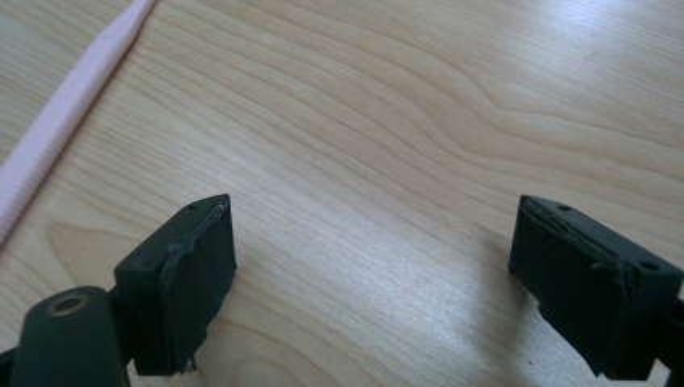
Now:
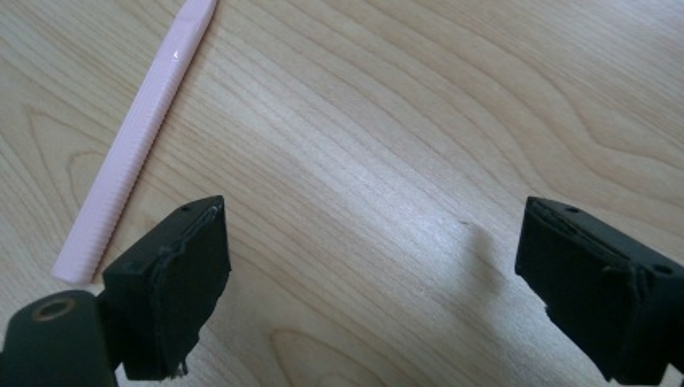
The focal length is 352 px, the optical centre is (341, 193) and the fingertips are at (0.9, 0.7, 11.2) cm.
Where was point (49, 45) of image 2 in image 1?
out of view
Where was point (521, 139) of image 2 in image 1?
[431, 111]
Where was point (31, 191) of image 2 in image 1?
out of view
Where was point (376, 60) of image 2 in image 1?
[291, 60]
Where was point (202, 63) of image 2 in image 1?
[122, 76]
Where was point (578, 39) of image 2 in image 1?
[468, 31]
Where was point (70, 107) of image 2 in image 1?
out of view
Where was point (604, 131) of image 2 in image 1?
[503, 97]
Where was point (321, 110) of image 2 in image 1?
[240, 105]
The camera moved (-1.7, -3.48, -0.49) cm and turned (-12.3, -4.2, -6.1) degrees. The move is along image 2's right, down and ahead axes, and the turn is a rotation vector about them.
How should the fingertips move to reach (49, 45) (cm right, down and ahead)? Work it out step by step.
Same point in image 1: out of view, so can't triangulate
Estimated depth ~ 14.5 cm
Right of the camera ~ -12.2 cm
Down from the camera ~ -6.1 cm
Offset = (right, down, depth) - fingertips = (-12.2, -6.1, 14.5) - (0.9, 0.7, 11.2) = (-13.1, -6.8, 3.3) cm
Between the fingers? no
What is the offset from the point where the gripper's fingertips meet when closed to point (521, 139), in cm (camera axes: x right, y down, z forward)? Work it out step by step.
Same point in image 1: (431, 111)
Lens distortion: small
Without the rotation = (431, 111) rotated by (12.3, 4.2, 6.1) degrees = (481, 36)
Shift in y = 36 - 139 = -103 px
Pixels from centre = 36 - 193 = -157 px
Depth = (focal length * move down - pixels from centre * move ahead) / shift = (352 * (-3.48) - (-157) * (-0.49)) / (-103) = (-1224.96 - 76.93) / (-103) = -1301.89 / (-103) = 12.6 cm
Right of the camera = (x - centre x) * depth / focal length = (521 - 341) * 12.6 / 352 = 6.4 cm
Down from the camera = (y - centre y) * depth / focal length = (139 - 193) * 12.6 / 352 = -1.9 cm
Offset = (right, down, depth) - fingertips = (6.4, -1.9, 12.6) - (0.9, 0.7, 11.2) = (5.5, -2.6, 1.4) cm
Between the fingers? no
